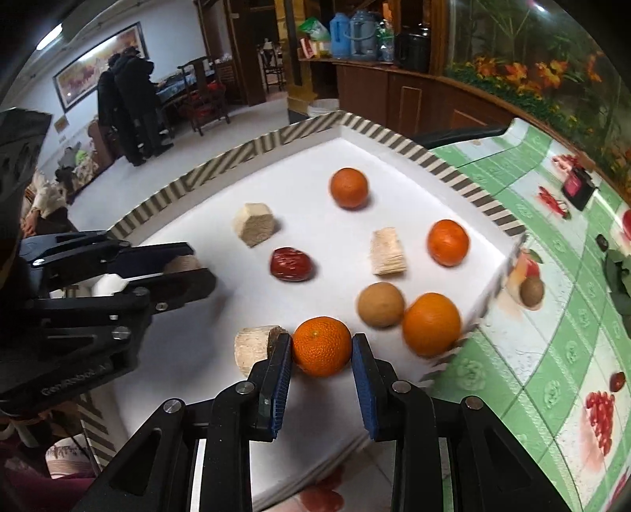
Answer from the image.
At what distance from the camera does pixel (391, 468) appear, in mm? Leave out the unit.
96

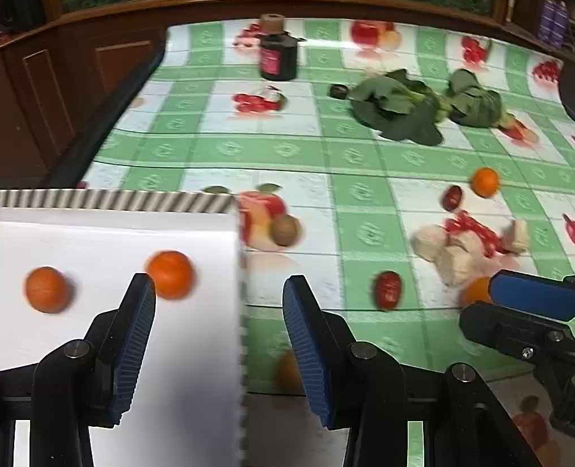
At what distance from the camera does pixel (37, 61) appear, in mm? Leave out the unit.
943

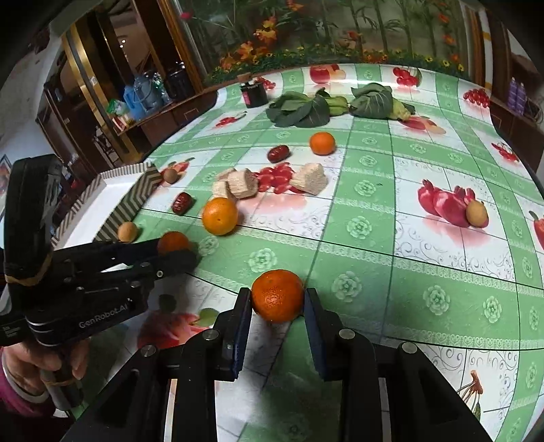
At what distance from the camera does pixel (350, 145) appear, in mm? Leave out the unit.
232

